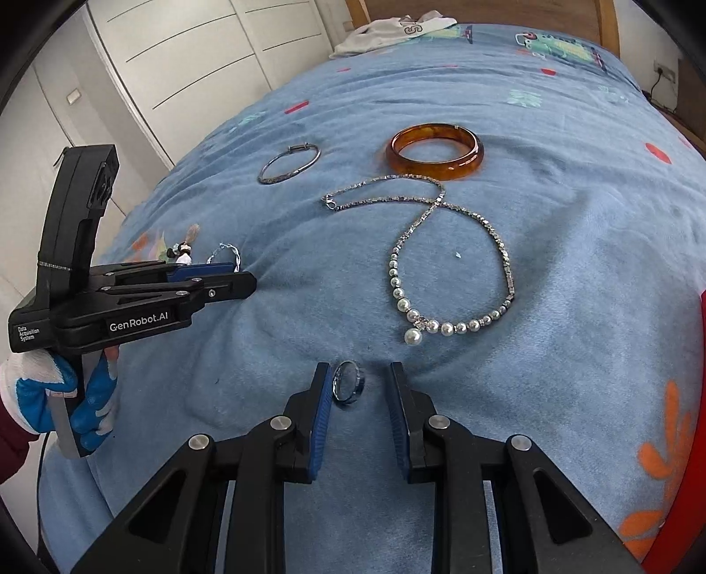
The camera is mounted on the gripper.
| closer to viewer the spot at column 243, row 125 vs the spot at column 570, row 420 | The spot at column 570, row 420 |
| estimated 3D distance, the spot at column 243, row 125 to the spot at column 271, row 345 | 54 cm |
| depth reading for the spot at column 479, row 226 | 13 cm |
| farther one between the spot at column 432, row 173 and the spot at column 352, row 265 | The spot at column 432, row 173 |
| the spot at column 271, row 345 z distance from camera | 14 cm |
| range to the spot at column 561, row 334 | 9 cm |
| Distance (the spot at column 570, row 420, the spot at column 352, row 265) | 13 cm |
